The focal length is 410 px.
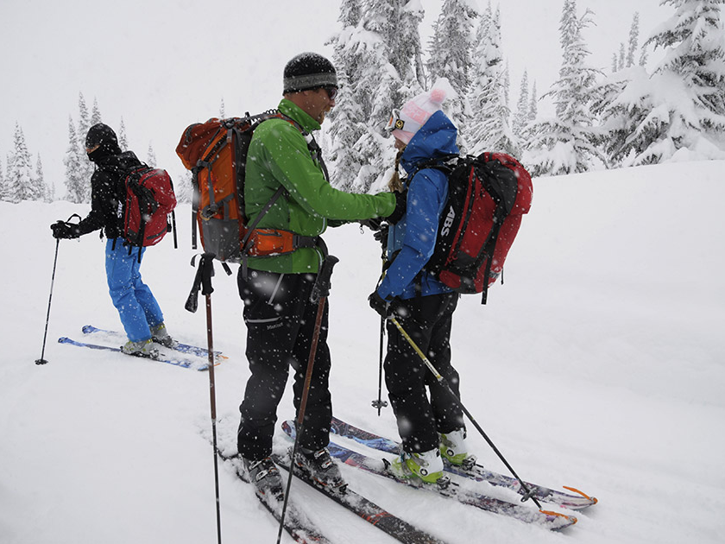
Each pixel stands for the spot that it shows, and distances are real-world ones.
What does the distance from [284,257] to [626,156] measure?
54.7 ft

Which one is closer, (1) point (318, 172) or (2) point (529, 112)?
(1) point (318, 172)

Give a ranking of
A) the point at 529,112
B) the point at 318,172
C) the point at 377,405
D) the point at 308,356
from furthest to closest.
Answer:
1. the point at 529,112
2. the point at 377,405
3. the point at 308,356
4. the point at 318,172

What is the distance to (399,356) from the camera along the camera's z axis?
3404mm

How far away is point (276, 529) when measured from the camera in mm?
2847

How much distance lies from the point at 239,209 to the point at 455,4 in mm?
21689

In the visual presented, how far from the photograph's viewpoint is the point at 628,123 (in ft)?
47.1

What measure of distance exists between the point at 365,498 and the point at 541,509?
4.39 feet

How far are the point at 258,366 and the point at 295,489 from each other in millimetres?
1055

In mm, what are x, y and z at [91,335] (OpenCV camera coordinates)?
(-4455, 1039, 6545)

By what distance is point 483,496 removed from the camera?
3.32 metres

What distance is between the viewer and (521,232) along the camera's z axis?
8390mm

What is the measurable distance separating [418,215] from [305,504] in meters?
2.36

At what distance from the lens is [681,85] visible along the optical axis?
13.4 m

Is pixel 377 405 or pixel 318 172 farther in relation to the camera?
pixel 377 405

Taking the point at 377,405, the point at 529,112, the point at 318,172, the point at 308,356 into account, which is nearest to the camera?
the point at 318,172

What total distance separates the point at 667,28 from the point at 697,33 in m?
0.88

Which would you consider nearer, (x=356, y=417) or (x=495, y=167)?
(x=495, y=167)

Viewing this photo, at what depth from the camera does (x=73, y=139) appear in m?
42.6

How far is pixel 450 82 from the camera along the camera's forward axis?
20844mm

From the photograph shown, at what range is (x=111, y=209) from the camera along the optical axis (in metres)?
5.23

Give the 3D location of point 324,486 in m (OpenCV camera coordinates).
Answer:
(-0.31, 1.71, 3.24)

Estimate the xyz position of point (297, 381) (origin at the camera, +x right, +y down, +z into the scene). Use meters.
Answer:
(-0.56, 0.94, 3.49)
